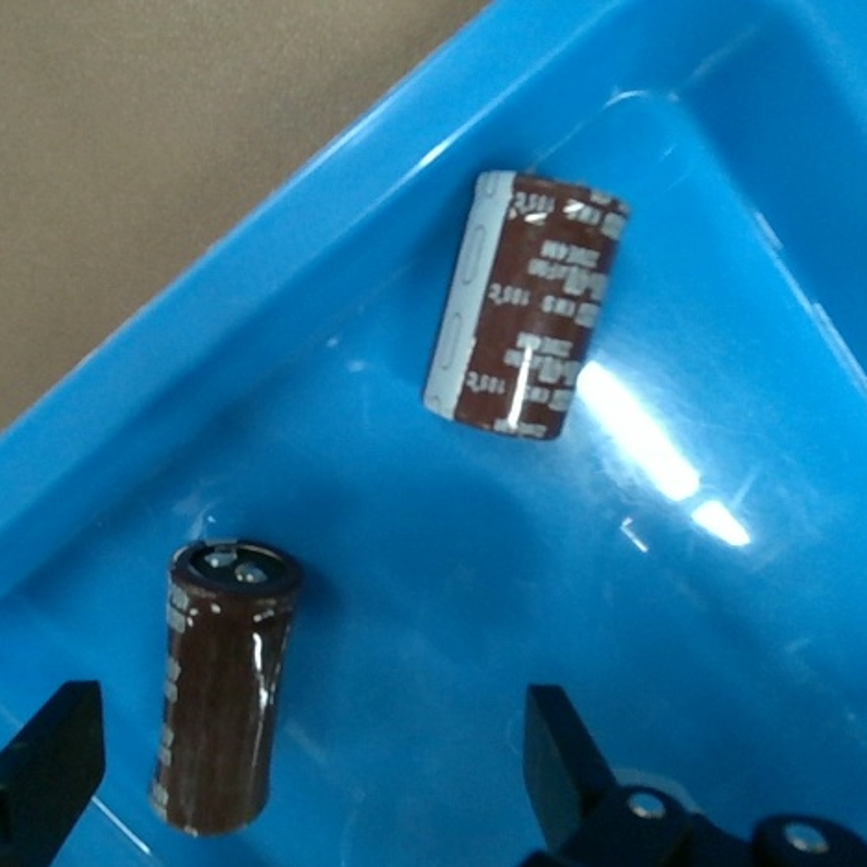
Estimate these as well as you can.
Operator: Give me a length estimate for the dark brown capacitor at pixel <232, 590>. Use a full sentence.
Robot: The object referred to as the dark brown capacitor at pixel <232, 590> is roughly 6.6 centimeters long.
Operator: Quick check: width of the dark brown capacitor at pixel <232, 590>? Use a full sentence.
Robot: From the image, the width of the dark brown capacitor at pixel <232, 590> is estimated at 2.4 centimeters.
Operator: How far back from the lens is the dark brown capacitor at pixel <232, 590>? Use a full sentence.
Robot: The camera is separated from the dark brown capacitor at pixel <232, 590> by 14.8 centimeters.
